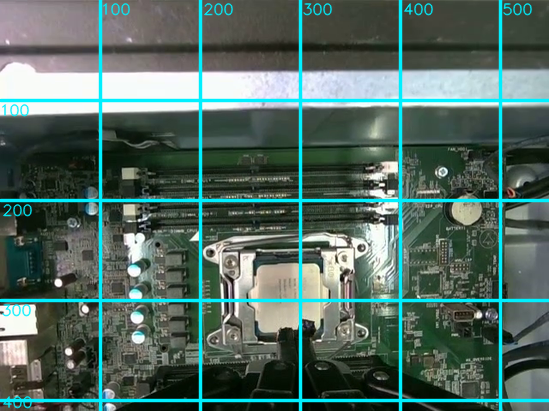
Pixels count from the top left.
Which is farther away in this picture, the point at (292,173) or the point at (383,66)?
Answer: point at (292,173)
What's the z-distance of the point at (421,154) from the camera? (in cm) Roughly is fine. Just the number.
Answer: 21
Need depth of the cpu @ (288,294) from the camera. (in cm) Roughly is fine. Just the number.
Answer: 21
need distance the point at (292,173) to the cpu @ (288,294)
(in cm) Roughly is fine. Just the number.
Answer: 7
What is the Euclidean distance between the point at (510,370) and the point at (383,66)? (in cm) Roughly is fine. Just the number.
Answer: 26
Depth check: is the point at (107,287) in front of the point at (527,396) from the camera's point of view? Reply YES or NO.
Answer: YES
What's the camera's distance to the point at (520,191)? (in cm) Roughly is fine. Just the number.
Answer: 23
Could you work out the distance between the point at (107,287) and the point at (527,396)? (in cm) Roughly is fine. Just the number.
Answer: 30
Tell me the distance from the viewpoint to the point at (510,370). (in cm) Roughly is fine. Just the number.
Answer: 23
